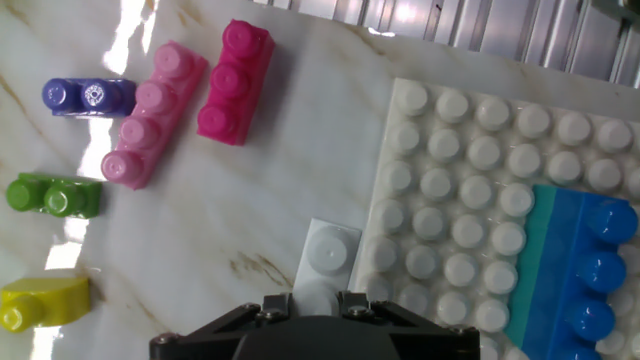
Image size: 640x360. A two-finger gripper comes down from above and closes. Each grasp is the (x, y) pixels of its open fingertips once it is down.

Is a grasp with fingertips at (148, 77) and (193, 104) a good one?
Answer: Yes

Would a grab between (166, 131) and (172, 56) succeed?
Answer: No

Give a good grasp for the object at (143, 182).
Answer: [[136, 85], [201, 109]]

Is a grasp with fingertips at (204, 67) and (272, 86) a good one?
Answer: Yes

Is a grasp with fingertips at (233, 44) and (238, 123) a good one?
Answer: No

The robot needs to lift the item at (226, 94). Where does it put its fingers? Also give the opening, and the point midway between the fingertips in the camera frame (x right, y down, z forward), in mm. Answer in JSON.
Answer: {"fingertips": [[204, 75], [266, 95]], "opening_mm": 52, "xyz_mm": [-70, -73, 365]}

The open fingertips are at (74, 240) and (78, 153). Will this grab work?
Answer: Yes

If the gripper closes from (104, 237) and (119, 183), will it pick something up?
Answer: No

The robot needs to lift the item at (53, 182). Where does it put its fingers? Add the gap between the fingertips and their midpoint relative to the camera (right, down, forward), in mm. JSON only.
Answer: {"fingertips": [[56, 223], [63, 164]], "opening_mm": 52, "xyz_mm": [-226, 16, 391]}

